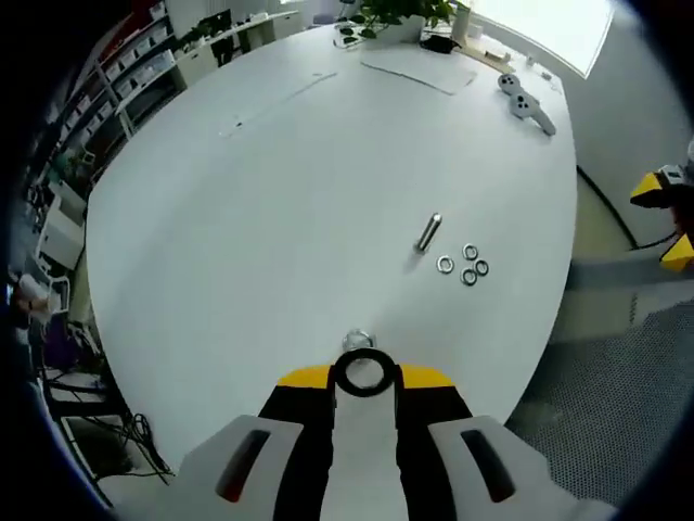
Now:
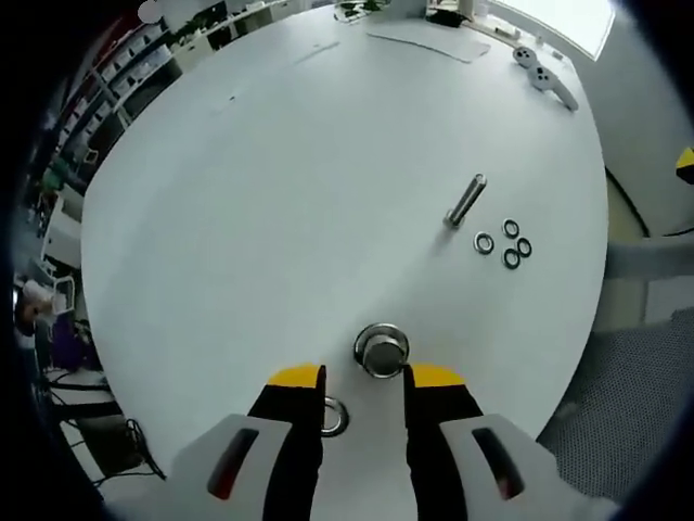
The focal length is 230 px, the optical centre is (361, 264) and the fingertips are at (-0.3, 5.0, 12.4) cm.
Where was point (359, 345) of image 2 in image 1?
[343, 350]
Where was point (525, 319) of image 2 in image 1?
[481, 328]
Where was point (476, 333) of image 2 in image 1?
[438, 339]
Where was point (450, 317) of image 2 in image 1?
[417, 326]
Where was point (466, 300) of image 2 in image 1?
[430, 311]
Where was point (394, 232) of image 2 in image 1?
[373, 256]
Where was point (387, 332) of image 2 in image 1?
[367, 338]
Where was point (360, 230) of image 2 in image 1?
[346, 253]
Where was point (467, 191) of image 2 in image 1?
[428, 226]
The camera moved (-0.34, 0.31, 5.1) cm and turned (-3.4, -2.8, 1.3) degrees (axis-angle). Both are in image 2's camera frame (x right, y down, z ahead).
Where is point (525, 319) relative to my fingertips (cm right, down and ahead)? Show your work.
In image 1: (481, 328)
Lens distortion: too large to triangulate
Depth ≈ 15.3 cm
Right of the camera ≈ 13.8 cm
Down from the camera ≈ 4.6 cm
From the fingertips = (right, down, depth) - fingertips = (13.8, 4.6, 15.3) - (-0.3, 5.0, 12.4) = (14.1, -0.4, 2.9) cm
If I closed now, would that point be between the fingertips? no
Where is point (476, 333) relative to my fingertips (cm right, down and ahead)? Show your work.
In image 1: (438, 339)
Lens distortion: too large to triangulate
Depth ≈ 15.4 cm
Right of the camera ≈ 8.8 cm
Down from the camera ≈ 5.3 cm
From the fingertips = (right, down, depth) - fingertips = (8.8, 5.3, 15.4) - (-0.3, 5.0, 12.4) = (9.1, 0.3, 3.0) cm
If I closed now, would that point be between the fingertips? no
